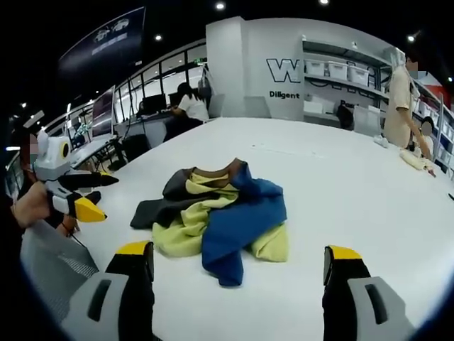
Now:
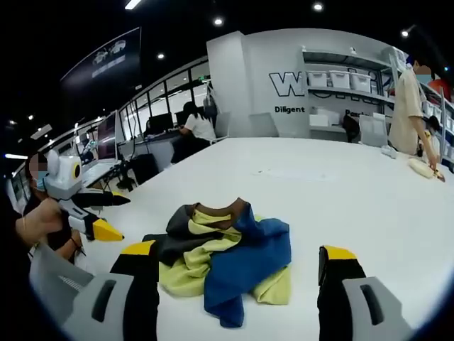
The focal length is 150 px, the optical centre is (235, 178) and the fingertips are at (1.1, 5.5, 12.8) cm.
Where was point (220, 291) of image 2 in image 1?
[218, 247]
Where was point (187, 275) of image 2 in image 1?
[184, 233]
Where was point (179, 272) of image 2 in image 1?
[176, 230]
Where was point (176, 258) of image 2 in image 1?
[172, 218]
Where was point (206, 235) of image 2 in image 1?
[203, 195]
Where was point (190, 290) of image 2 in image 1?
[187, 249]
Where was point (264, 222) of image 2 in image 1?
[260, 180]
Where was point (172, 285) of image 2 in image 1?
[168, 244]
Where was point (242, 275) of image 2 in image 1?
[239, 230]
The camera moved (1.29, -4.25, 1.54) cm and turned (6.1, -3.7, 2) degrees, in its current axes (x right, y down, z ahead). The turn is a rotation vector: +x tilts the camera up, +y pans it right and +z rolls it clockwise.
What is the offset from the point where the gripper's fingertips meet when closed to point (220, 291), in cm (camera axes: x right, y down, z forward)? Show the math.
Same point in image 1: (218, 247)
Lens distortion: too large to triangulate
Estimated depth ≈ 16.0 cm
Right of the camera ≈ -2.0 cm
Down from the camera ≈ 15.4 cm
Offset = (right, down, depth) - fingertips = (-2.0, 15.4, 16.0) - (1.1, 5.5, 12.8) = (-3.1, 9.9, 3.2) cm
Is that point where the fingertips would close? no
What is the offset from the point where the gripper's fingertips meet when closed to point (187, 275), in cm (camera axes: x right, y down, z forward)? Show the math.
Same point in image 1: (184, 233)
Lens distortion: too large to triangulate
Estimated depth ≈ 18.8 cm
Right of the camera ≈ -7.5 cm
Down from the camera ≈ 15.1 cm
Offset = (right, down, depth) - fingertips = (-7.5, 15.1, 18.8) - (1.1, 5.5, 12.8) = (-8.6, 9.6, 6.0) cm
Is that point where the fingertips would close? no
